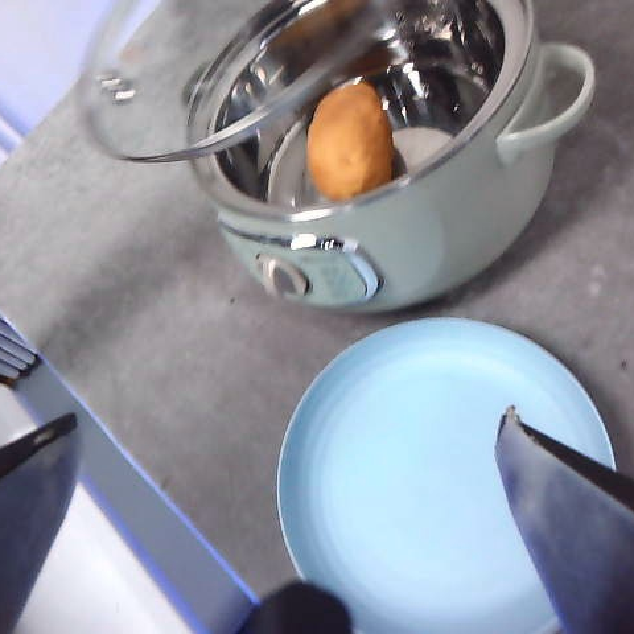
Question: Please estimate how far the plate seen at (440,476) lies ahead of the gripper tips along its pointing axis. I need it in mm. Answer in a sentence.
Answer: The approach-axis offset between the TCP and the plate seen at (440,476) is 196 mm.

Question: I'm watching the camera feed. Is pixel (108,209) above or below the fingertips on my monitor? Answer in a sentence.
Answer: Pixel (108,209) appears above the fingertips in the shot.

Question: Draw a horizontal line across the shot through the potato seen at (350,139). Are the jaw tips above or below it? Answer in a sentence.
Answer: In the shot, the jaw tips are below the potato seen at (350,139).

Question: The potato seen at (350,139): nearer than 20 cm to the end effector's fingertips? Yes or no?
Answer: No

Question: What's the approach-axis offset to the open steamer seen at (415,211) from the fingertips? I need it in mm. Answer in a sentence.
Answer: The approach depth from the fingertips to the open steamer seen at (415,211) is about 228 mm.

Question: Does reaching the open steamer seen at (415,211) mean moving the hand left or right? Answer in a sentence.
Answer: In this image, the open steamer seen at (415,211) sits on the gripper's right.

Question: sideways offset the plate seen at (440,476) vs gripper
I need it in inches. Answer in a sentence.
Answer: The horizontal offset in the image from the tool tip to the plate seen at (440,476) is 3.7 in right.

